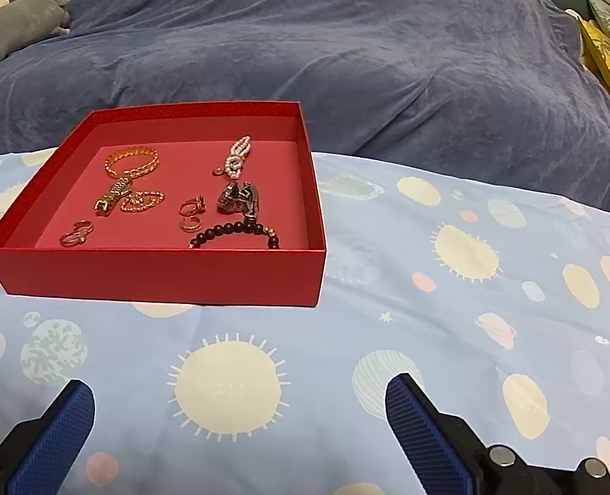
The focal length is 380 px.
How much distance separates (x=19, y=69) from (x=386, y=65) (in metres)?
0.928

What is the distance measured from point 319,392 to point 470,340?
0.379 ft

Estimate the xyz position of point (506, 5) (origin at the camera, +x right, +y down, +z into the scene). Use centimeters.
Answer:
(74.2, -83.5, 98.7)

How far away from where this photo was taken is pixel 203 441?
0.579 ft

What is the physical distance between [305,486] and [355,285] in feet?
0.468

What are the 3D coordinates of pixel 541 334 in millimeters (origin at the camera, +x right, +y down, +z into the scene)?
(191, 63, 253)

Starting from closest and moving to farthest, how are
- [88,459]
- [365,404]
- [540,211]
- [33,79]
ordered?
[88,459] → [365,404] → [540,211] → [33,79]

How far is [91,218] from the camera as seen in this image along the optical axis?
300mm

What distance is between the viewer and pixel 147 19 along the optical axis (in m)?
0.960

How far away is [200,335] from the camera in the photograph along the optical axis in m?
0.225

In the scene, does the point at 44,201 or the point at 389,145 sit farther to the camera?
the point at 389,145

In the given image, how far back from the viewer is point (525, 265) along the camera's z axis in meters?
0.310

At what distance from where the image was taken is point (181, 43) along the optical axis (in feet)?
2.557

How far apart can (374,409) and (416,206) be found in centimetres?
21.1

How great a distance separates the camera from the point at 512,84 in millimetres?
787

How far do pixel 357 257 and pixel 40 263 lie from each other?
22.9 centimetres

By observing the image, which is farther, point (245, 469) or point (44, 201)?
point (44, 201)

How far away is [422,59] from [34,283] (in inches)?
35.97

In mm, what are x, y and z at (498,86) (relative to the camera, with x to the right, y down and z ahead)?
(477, -383, 769)

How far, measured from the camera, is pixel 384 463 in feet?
0.585

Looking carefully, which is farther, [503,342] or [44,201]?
[44,201]

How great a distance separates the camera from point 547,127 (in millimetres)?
767

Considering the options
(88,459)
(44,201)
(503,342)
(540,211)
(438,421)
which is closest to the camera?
(438,421)
